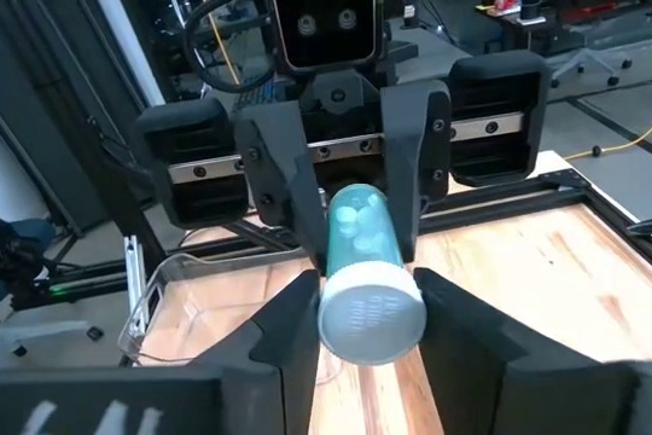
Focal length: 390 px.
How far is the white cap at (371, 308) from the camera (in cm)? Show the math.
Real size ≈ 2.6 cm
Edges: (371, 261), (371, 364)
Size in the image = 364 - 261 = 103 px
Depth = focal length * real size / size in the image = 390 * 2.6 / 103 = 9.8 cm
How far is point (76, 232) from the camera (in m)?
2.63
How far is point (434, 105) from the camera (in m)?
0.17
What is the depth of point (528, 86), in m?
0.18
